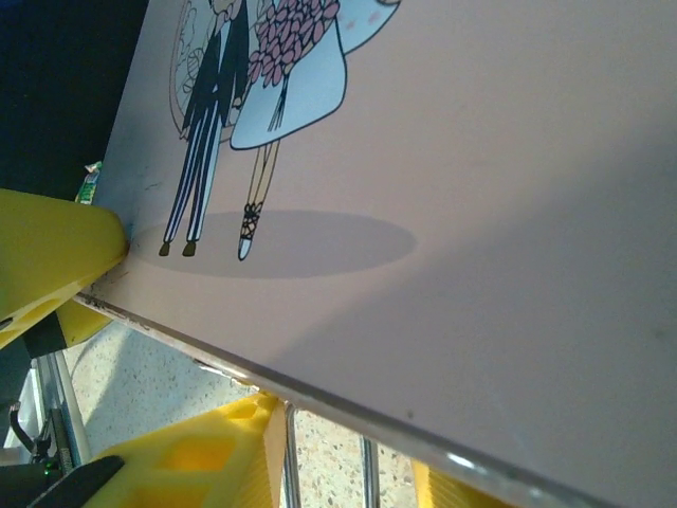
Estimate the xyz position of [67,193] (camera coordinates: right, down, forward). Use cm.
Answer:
(-39.6, -9.4, 59.5)

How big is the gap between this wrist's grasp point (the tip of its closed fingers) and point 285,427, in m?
0.014

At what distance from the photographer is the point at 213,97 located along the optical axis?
0.100 meters

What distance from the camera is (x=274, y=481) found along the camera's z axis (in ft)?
0.263

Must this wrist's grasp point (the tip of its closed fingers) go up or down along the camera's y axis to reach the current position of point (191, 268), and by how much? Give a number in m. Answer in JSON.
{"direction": "up", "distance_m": 0.033}

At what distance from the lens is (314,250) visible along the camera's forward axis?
59 millimetres

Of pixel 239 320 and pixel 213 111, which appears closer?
pixel 239 320

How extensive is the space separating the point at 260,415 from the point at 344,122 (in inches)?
2.15

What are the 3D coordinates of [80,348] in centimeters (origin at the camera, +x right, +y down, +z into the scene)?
(-27.8, 9.7, 44.1)

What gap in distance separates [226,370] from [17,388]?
74.0 cm

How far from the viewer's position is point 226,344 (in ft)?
0.229

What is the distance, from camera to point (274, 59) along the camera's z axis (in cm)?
8.2

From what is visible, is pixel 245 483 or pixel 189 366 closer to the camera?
pixel 245 483

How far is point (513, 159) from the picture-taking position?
0.128 ft

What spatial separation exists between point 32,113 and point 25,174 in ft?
0.266

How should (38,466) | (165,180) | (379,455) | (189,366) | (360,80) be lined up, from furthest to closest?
(38,466), (189,366), (379,455), (165,180), (360,80)

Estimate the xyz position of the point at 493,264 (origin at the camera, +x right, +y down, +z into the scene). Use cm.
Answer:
(1.4, 0.1, 3.9)

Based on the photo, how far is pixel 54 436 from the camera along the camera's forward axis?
39.7cm

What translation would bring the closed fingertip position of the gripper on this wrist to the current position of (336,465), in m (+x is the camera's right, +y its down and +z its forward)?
(-0.003, 0.043, 0.062)

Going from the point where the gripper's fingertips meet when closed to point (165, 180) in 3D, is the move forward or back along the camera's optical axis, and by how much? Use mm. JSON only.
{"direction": "forward", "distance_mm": 18}

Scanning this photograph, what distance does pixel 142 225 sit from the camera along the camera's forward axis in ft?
0.384

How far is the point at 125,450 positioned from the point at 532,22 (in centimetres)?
8.1

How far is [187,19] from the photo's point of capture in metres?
0.131

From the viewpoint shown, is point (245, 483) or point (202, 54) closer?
point (245, 483)

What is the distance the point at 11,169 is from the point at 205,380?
0.513m

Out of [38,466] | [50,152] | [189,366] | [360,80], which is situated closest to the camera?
[360,80]

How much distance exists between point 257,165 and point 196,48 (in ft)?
0.216
